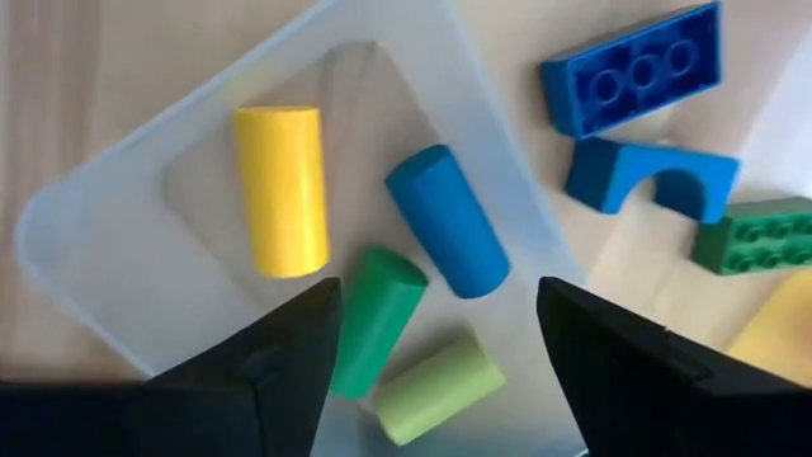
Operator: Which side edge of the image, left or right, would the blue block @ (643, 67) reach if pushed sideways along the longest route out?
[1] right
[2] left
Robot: 2
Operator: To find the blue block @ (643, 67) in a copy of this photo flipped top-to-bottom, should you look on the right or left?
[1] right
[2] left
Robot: 1
